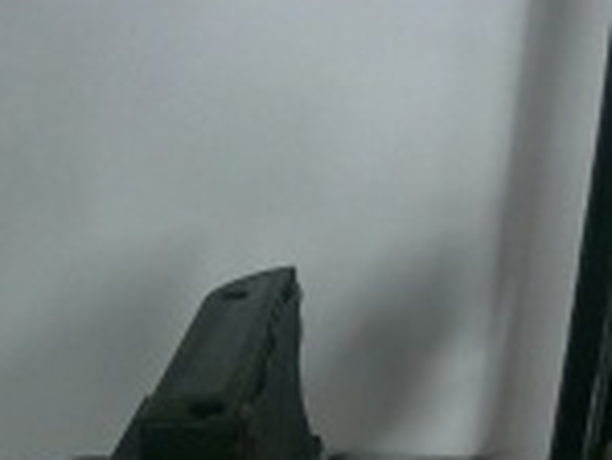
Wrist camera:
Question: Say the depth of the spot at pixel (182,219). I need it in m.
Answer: Roughly 0.137 m from the viewpoint.

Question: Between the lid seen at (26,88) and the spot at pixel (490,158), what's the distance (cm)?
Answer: Somewhere around 6.9 cm.

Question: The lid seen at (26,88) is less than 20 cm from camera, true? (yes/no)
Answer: yes

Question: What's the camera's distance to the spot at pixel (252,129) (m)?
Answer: It's about 0.135 m away.

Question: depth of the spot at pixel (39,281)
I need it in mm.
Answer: That's 139 mm.

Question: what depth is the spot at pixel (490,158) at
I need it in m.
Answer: That's 0.134 m.

